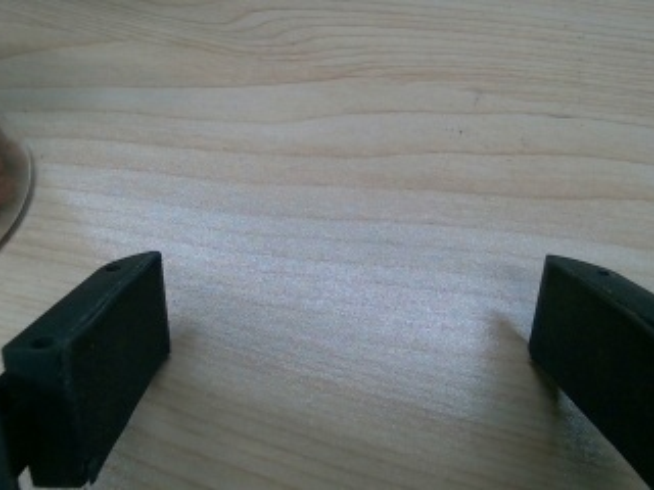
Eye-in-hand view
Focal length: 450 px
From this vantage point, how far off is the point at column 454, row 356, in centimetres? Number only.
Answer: 10.1
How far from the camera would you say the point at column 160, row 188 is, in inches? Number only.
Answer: 4.7
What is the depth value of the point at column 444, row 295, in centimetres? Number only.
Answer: 10.8
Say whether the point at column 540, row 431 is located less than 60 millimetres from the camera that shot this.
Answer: Nope.
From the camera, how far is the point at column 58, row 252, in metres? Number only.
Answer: 0.110
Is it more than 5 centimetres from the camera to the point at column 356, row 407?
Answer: Yep.
